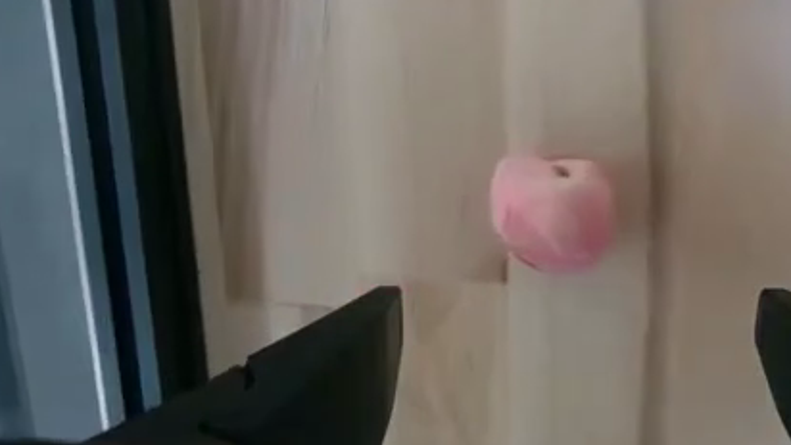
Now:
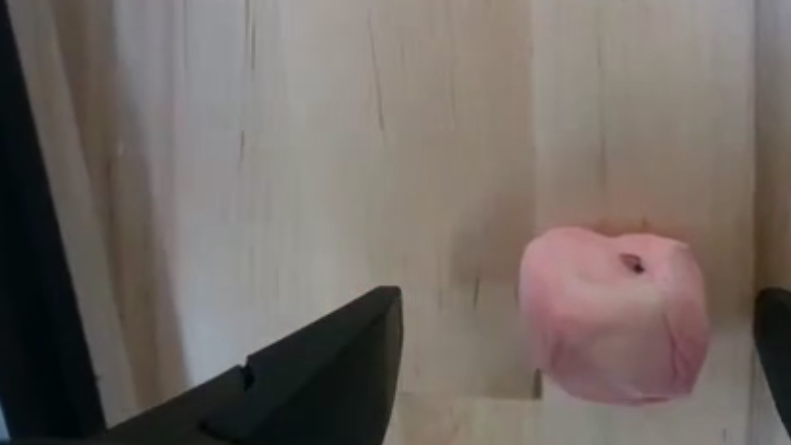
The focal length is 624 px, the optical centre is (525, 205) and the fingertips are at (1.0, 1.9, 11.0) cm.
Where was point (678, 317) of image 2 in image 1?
[590, 203]
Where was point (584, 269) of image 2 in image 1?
[531, 174]
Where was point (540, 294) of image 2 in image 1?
[502, 190]
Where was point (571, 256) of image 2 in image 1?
[523, 169]
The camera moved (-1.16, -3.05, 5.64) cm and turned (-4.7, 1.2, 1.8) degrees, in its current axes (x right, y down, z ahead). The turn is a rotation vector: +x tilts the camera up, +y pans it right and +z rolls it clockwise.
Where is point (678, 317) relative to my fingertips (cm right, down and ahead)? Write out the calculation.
Match in image 1: (590, 203)
Lens distortion: small
With the camera's turn undone = (590, 203) rotated by (4.7, -1.2, -1.8) degrees = (576, 150)
Parallax in y = 150 - 317 = -167 px
Pixels from centre = 150 - 205 = -55 px
Depth = (focal length * move down - pixels from centre * move ahead) / parallax = (624 * (-3.05) - (-55) * 5.64) / (-167) = (-1903.2 - (-310.2)) / (-167) = -1593 / (-167) = 9.5 cm
Right of the camera = (x - centre x) * depth / focal length = (678 - 525) * 9.5 / 624 = 2.3 cm
Down from the camera = (y - centre y) * depth / focal length = (317 - 205) * 9.5 / 624 = 1.7 cm
Offset = (right, down, depth) - fingertips = (2.3, 1.7, 9.5) - (1.0, 1.9, 11.0) = (1.3, -0.2, -1.5) cm
Between the fingers? yes
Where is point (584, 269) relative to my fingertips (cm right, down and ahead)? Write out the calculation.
Match in image 1: (531, 174)
Lens distortion: small
With the camera's turn undone = (531, 174) rotated by (4.7, -1.2, -1.8) degrees = (516, 122)
Parallax in y = 122 - 269 = -147 px
Pixels from centre = 122 - 205 = -83 px
Depth = (focal length * move down - pixels from centre * move ahead) / parallax = (624 * (-3.05) - (-83) * 5.64) / (-147) = (-1903.2 - (-468.12)) / (-147) = -1435.08 / (-147) = 9.8 cm
Right of the camera = (x - centre x) * depth / focal length = (584 - 525) * 9.8 / 624 = 0.9 cm
Down from the camera = (y - centre y) * depth / focal length = (269 - 205) * 9.8 / 624 = 1.0 cm
Offset = (right, down, depth) - fingertips = (0.9, 1.0, 9.8) - (1.0, 1.9, 11.0) = (-0.1, -0.9, -1.2) cm
Between the fingers? maybe
